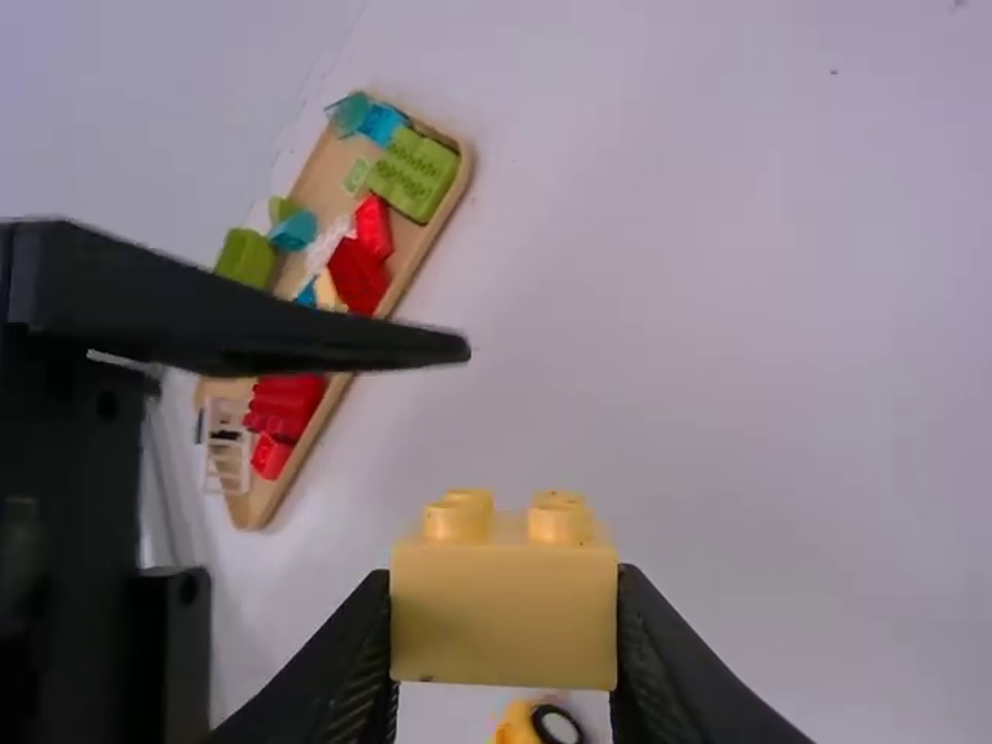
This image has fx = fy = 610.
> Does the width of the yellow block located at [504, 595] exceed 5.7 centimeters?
No.
